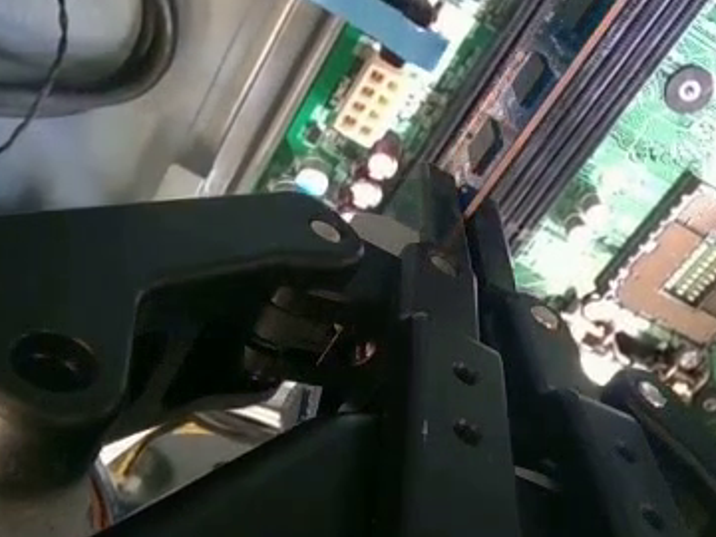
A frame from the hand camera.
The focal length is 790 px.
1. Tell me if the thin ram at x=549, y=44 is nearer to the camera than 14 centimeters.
No.
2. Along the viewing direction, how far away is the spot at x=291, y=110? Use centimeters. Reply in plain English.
Roughly 19.6 centimeters.
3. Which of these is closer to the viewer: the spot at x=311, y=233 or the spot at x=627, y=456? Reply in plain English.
The spot at x=627, y=456, by the look of it.
